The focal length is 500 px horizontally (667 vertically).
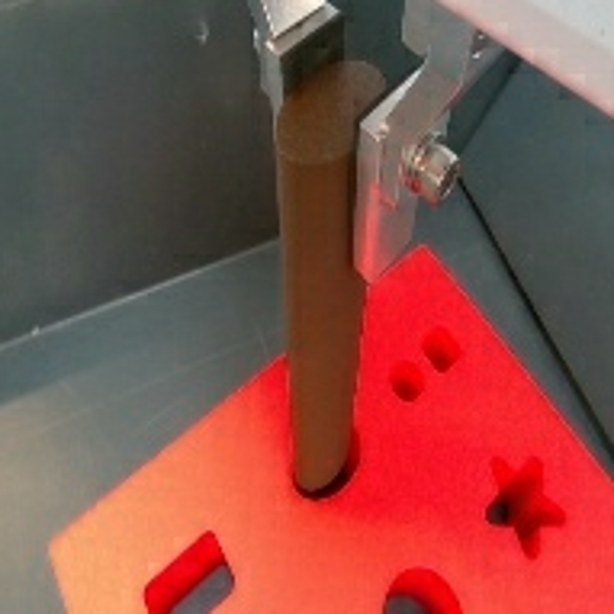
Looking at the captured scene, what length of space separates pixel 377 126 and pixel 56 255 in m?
0.259

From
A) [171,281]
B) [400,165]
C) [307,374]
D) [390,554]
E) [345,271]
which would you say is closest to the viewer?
[400,165]

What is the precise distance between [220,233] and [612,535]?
0.852ft

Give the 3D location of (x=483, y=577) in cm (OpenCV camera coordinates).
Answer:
(7.9, 9.0, 22.1)

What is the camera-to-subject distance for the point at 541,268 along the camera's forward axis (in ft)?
1.096

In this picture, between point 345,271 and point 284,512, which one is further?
point 284,512

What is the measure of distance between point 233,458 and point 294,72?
156 mm

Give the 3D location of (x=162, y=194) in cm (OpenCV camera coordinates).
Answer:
(-9.0, -5.3, 31.5)

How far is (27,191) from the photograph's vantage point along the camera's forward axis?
28.5 cm

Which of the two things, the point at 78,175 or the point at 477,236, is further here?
the point at 477,236

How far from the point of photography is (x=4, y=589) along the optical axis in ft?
0.860

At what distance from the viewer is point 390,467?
24.2 centimetres

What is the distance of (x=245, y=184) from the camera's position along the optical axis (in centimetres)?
33.3

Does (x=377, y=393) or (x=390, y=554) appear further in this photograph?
(x=377, y=393)

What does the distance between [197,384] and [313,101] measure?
213 millimetres

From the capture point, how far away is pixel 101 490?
28.5 cm

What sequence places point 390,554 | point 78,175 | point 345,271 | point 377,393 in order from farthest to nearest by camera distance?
point 78,175
point 377,393
point 390,554
point 345,271

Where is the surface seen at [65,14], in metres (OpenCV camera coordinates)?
(-0.121, -0.110, 0.251)

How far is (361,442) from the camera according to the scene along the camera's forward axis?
0.807ft

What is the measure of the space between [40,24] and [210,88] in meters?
0.089

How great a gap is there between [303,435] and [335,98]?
11.2 cm

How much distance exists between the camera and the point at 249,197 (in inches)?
13.33

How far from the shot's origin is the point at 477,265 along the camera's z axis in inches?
13.93
